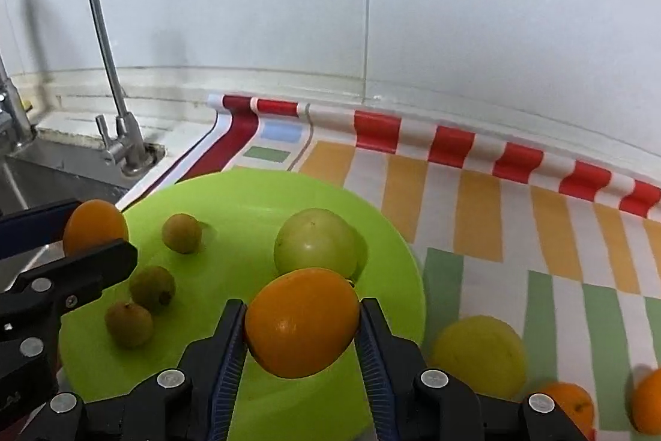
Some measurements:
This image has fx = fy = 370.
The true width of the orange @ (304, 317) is 1.4 inches.
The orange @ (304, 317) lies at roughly 3.9 inches from the camera.
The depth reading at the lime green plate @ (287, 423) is 6.0 inches.
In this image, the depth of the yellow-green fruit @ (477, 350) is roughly 5.7 inches.
